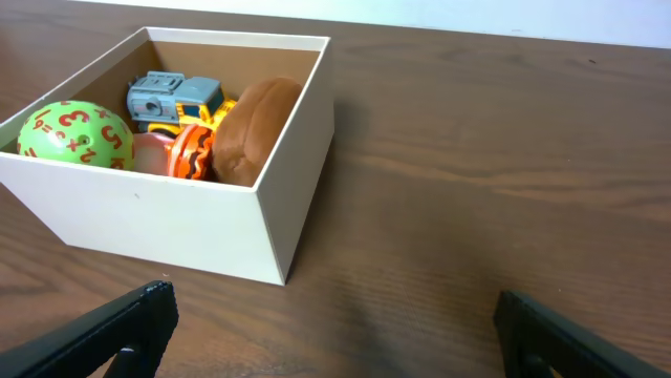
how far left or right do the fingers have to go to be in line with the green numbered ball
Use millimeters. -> That's 166 mm left.
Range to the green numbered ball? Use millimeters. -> The depth is 215 mm.
